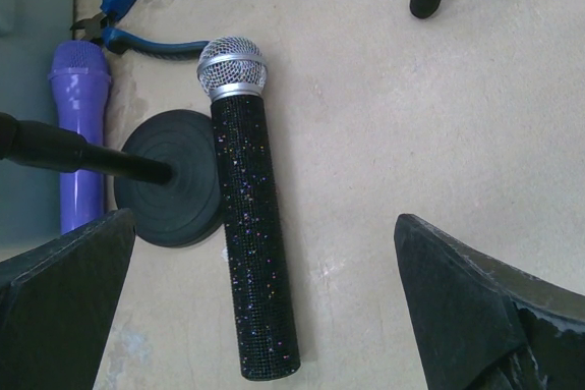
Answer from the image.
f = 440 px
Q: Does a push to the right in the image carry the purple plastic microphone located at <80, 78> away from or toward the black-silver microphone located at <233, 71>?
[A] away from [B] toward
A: [B]
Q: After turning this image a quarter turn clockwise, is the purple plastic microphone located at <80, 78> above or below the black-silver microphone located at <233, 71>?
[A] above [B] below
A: [A]
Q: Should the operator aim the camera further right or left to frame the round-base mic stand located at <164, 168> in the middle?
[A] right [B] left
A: [B]
